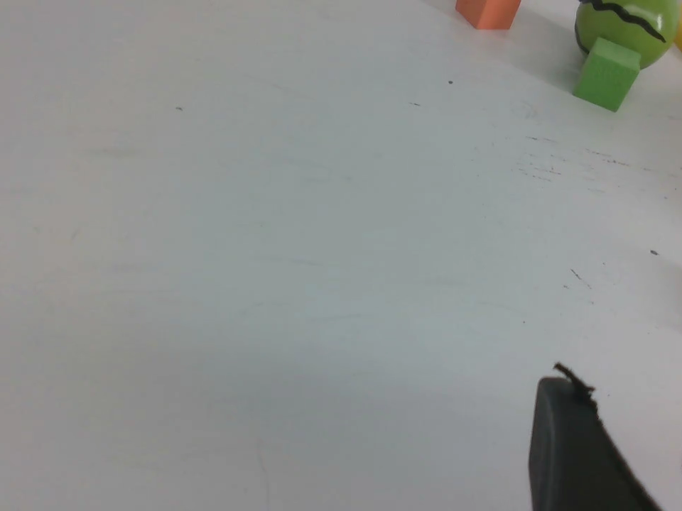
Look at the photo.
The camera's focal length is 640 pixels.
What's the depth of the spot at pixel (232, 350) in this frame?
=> 25 cm
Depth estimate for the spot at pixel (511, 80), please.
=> 47 cm
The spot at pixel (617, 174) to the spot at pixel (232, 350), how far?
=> 28 cm
